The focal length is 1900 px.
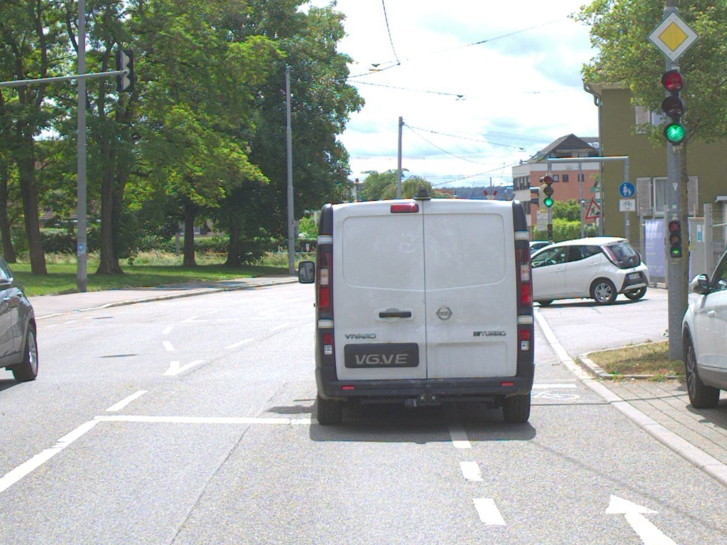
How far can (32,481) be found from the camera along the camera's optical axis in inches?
485

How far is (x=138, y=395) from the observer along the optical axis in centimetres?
1953

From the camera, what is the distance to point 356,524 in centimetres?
1058

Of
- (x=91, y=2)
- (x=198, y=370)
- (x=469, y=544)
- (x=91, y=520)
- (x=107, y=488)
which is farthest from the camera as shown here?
(x=91, y=2)

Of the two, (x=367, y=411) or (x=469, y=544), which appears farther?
(x=367, y=411)

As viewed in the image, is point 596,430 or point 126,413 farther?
point 126,413

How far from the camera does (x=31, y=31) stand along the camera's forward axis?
74981 millimetres

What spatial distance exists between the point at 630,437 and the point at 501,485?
338 cm

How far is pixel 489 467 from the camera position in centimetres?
1337

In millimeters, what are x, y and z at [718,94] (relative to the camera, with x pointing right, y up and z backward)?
(4112, 2054, -22088)

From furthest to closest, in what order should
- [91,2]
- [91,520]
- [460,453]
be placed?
[91,2] > [460,453] > [91,520]

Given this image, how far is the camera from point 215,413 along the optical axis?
1767 centimetres

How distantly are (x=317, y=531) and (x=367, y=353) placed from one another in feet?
17.2

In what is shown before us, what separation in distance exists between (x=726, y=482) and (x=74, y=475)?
432cm

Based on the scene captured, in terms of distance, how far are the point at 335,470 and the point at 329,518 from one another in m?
2.29

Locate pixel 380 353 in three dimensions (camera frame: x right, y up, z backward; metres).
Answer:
(0.14, -0.65, -15.50)

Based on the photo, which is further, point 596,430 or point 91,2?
point 91,2

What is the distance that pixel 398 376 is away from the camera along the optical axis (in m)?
15.5

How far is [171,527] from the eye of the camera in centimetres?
1047

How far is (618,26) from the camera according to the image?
2327 centimetres

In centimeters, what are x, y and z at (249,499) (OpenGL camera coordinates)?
(-69, -137, -1156)

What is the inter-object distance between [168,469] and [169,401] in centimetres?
565

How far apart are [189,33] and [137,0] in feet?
17.0
